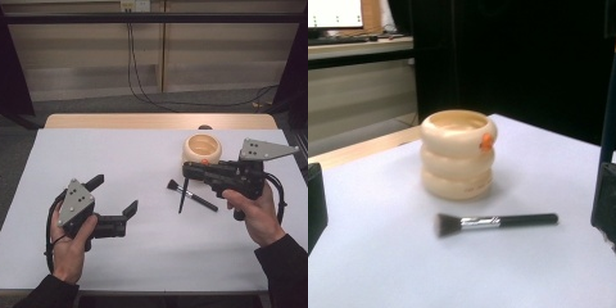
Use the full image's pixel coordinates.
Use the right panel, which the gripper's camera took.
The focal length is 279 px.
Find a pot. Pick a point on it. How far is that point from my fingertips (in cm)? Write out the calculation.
Where the fingertips would meet: at (453, 172), depth ~ 11.4 cm
Pot: at (457, 153), depth ~ 33.7 cm
Forward = object depth - fingertip depth = 33.7 - 11.4 = 22.3 cm
Right of the fingertips ~ 2.4 cm
Down from the fingertips ~ -0.9 cm
Distance = sqrt(forward**2 + right**2 + down**2) = sqrt(22.3**2 + 2.4**2 + (-0.9)**2) = 22.4 cm
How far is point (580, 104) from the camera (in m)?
1.04
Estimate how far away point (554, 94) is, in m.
1.11
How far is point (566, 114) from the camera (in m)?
1.10
